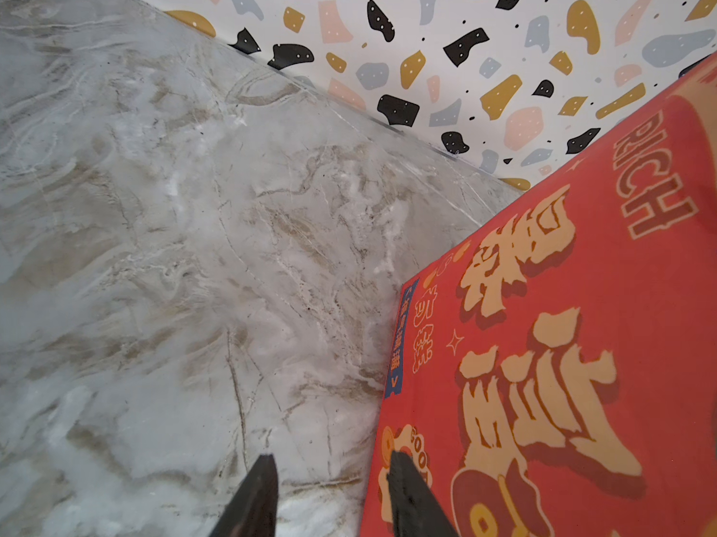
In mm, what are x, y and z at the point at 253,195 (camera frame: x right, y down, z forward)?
(-94, -60, 283)

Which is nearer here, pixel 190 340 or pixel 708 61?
pixel 708 61

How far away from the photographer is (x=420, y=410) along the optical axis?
0.655 ft

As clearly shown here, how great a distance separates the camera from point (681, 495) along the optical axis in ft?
0.300

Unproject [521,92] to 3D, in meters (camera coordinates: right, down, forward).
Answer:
(0.203, -0.206, 0.435)

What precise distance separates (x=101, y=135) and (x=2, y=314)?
0.463 feet

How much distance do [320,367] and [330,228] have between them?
0.124 m

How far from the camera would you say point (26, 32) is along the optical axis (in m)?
0.249

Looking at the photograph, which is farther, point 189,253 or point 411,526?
point 189,253

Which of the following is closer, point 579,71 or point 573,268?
point 573,268

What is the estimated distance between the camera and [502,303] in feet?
0.577

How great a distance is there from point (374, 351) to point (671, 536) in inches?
7.72

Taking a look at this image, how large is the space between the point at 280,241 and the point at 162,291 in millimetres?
99

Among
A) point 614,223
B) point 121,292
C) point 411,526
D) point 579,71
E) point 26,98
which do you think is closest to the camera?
point 411,526

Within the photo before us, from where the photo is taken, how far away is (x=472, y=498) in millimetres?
144

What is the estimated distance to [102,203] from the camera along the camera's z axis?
0.722 ft

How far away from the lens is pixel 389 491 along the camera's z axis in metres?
0.077

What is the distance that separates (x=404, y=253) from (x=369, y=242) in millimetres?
42

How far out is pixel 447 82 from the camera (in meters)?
0.424

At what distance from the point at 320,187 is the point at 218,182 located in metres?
0.097

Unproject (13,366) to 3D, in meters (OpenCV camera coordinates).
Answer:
(-0.191, 0.050, 0.162)

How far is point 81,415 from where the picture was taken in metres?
0.166

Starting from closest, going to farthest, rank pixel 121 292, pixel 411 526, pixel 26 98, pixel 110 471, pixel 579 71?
pixel 411 526, pixel 110 471, pixel 121 292, pixel 26 98, pixel 579 71
